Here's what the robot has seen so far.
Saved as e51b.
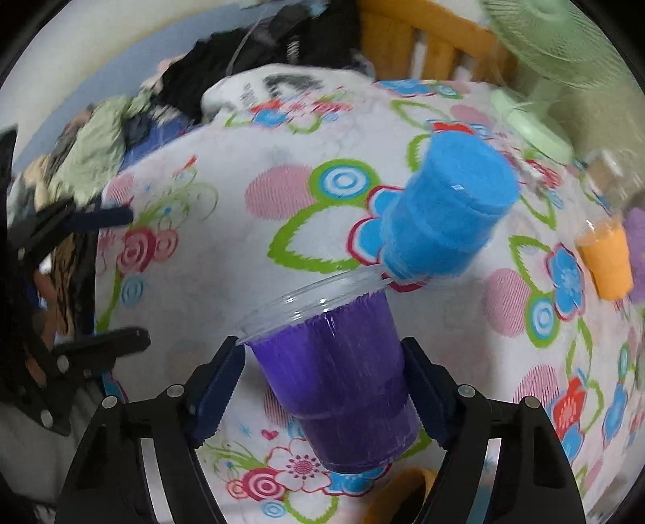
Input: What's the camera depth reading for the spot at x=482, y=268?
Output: Looking through the camera, the spot at x=482, y=268 is about 15.9 centimetres away.
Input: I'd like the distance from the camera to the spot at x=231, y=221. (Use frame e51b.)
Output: The estimated depth of the spot at x=231, y=221 from the camera is 18.2 centimetres.
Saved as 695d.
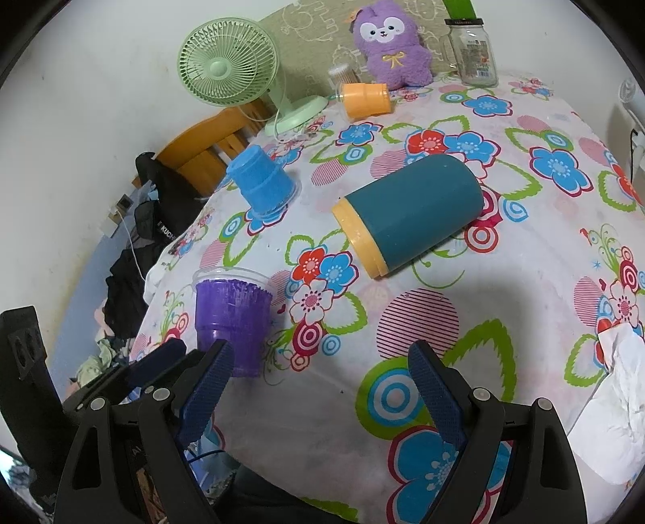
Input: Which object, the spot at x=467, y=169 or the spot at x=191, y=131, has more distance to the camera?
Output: Depth comparison of the spot at x=467, y=169 and the spot at x=191, y=131: the farther is the spot at x=191, y=131.
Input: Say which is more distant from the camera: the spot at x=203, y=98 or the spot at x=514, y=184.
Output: Of the two, the spot at x=203, y=98 and the spot at x=514, y=184, the farther is the spot at x=203, y=98.
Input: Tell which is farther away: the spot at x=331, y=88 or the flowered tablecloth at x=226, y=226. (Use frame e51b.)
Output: Between the spot at x=331, y=88 and the flowered tablecloth at x=226, y=226, the more distant from the lens is the spot at x=331, y=88.
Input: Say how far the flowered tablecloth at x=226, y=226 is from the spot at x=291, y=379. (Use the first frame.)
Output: The spot at x=291, y=379 lies at a distance from the flowered tablecloth at x=226, y=226 of about 13.6 centimetres.
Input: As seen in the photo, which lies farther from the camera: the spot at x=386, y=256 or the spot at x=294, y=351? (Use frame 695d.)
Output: Between the spot at x=386, y=256 and the spot at x=294, y=351, the more distant from the lens is the spot at x=294, y=351.
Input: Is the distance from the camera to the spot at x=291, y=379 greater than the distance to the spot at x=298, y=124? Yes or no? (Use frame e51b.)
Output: no
